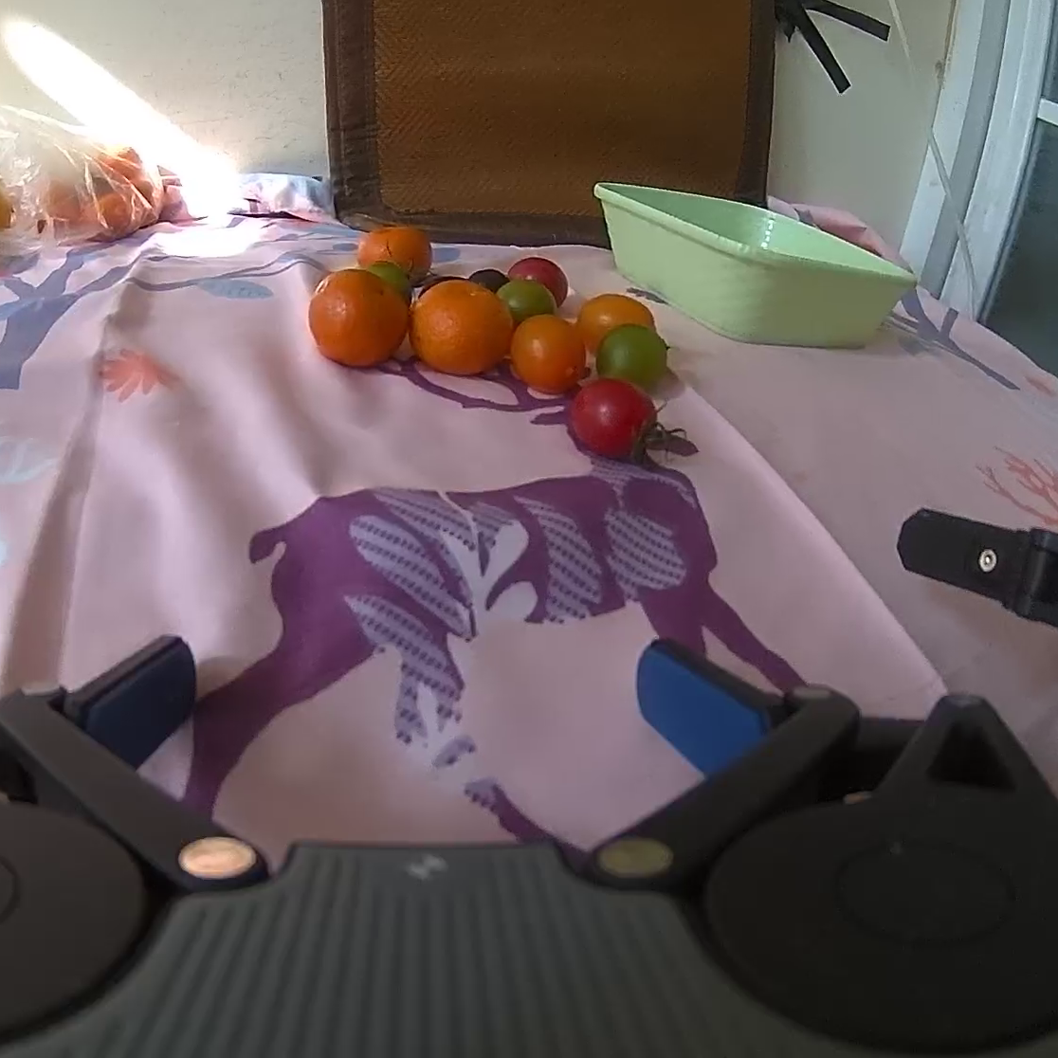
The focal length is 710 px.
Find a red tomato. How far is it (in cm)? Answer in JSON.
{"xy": [611, 415], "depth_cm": 22.5}
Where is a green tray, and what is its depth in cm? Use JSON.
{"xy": [764, 278], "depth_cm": 31.1}
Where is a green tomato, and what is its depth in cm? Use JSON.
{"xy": [632, 351], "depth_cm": 26.6}
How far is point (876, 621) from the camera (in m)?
0.175
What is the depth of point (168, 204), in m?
0.475
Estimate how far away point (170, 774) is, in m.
0.127
